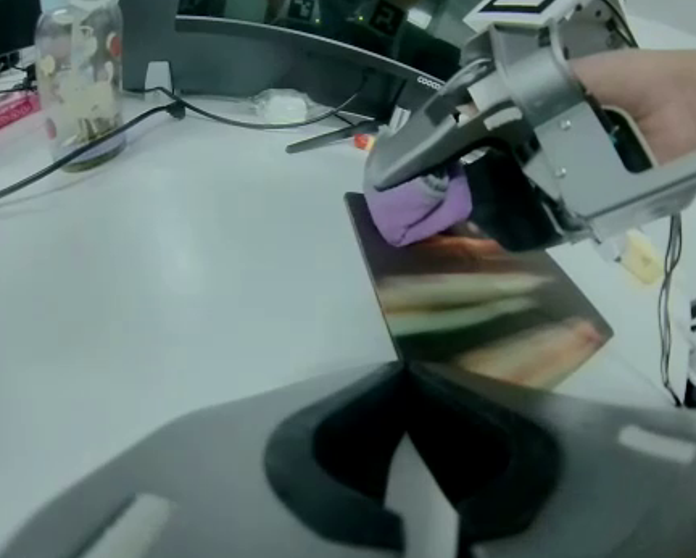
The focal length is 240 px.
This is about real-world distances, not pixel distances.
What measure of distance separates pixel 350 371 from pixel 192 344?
74mm

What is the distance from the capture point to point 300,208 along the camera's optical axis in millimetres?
185

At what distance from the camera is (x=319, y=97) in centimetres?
31.4

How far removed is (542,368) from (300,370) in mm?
150

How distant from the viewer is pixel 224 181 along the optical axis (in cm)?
18.7

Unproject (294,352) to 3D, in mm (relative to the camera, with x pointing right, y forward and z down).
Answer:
(-26, 116, 35)

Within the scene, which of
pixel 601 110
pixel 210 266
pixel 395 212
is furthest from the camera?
pixel 395 212

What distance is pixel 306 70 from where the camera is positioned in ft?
0.840

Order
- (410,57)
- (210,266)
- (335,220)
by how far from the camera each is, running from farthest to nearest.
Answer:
1. (410,57)
2. (335,220)
3. (210,266)

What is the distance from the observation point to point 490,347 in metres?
0.134

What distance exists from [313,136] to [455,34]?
0.227 metres

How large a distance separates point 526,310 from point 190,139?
1.172 feet

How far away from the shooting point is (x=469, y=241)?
8.08 inches

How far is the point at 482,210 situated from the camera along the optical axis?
0.145 m

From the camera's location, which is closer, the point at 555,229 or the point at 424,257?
the point at 555,229

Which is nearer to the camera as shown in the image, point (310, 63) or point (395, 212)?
point (395, 212)

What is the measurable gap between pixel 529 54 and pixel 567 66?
0.058 feet

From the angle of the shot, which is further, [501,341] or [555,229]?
[501,341]

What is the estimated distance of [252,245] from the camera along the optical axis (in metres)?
0.151

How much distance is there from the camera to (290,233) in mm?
166

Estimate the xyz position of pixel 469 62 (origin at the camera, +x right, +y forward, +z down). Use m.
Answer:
(0.060, 0.088, -0.115)

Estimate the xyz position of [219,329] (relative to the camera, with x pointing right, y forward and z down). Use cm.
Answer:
(-6.1, 11.5, 2.5)

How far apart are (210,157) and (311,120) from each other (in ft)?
0.463
